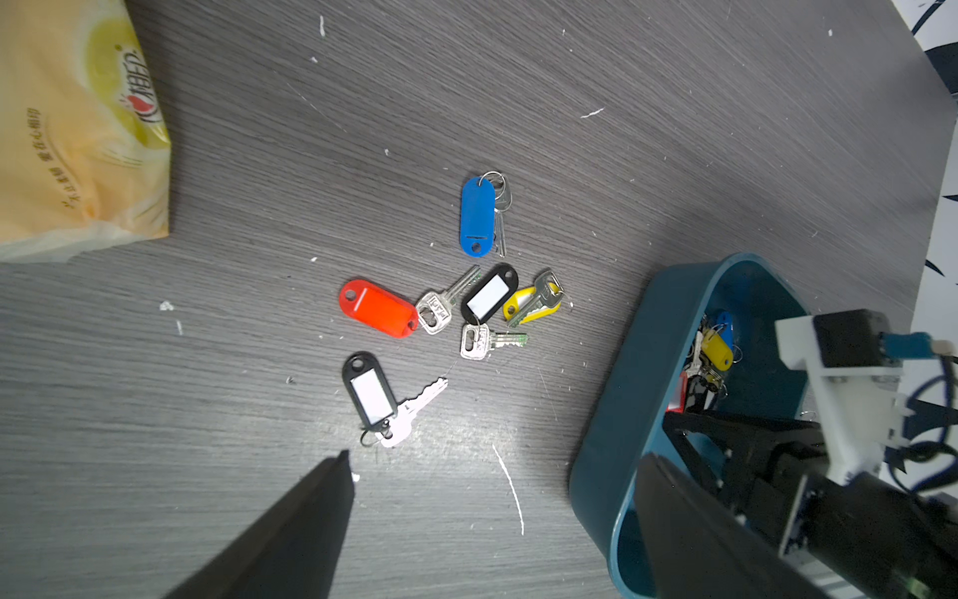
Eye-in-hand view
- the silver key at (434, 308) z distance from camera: 220 millimetres.
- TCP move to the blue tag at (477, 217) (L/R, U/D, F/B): 6 millimetres to the left, then 28 millimetres up, then 156 millimetres forward.
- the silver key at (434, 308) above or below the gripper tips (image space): Above.
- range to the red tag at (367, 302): 202 millimetres.
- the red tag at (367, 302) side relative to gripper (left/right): Left.
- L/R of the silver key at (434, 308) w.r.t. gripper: Left.
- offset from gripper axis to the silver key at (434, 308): 34 millimetres to the left, then 22 millimetres down.
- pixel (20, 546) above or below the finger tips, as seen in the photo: Below.
